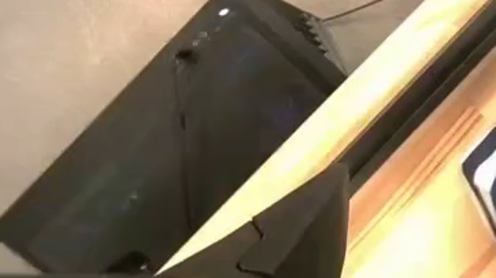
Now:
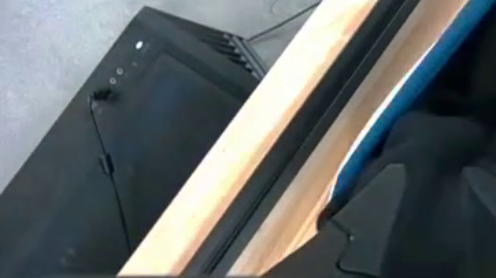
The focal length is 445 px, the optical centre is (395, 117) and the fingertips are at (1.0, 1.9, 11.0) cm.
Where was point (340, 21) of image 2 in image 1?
[451, 11]
